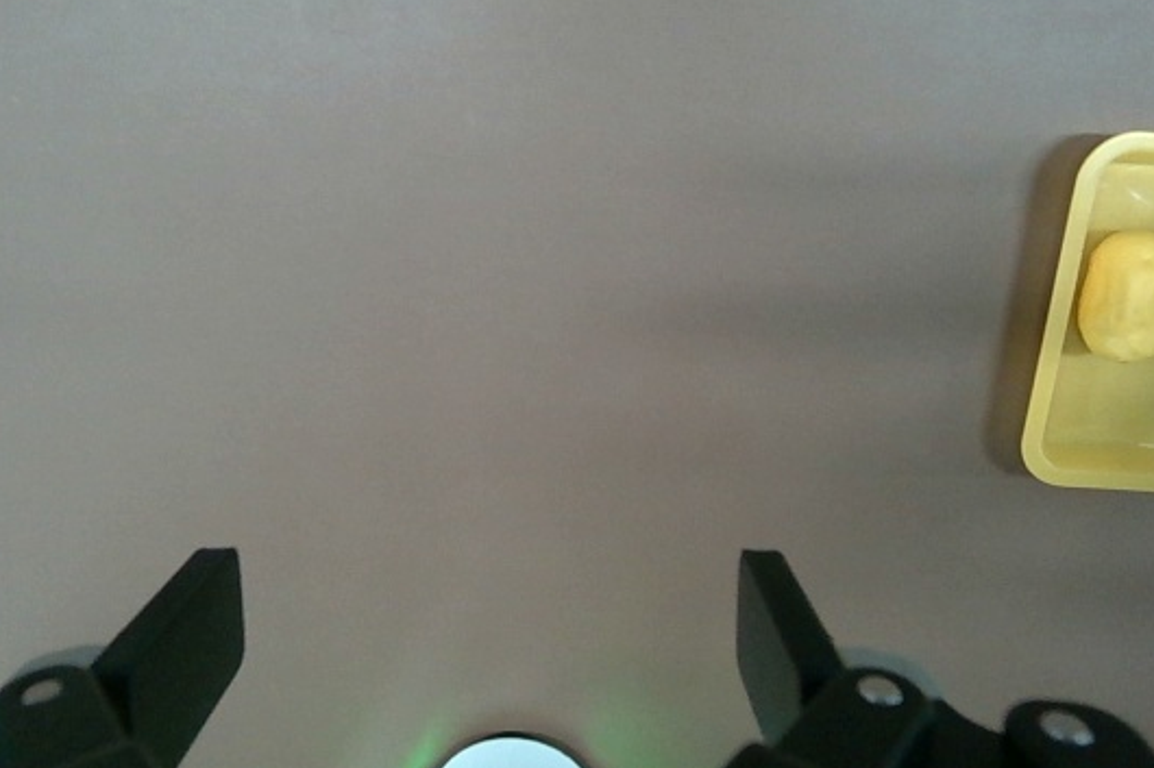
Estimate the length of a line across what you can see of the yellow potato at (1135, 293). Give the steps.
Actual size ≈ 8.8 cm
Opposite edges: (1117, 360), (1152, 234)
Apparent size = √((1152 - 1117)² + (360 - 234)²) = 131 px
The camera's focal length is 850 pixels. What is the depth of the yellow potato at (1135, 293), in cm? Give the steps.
Depth = focal length × actual size / apparent size = 850 × 8.8 / 131 = 57.1 cm
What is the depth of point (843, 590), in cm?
66.3
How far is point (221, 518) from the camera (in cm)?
67.6
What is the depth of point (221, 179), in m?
0.612
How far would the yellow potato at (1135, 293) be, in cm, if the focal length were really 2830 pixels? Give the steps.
Depth = focal length × actual size / apparent size = 2830 × 8.8 / 131 = 190.1 cm
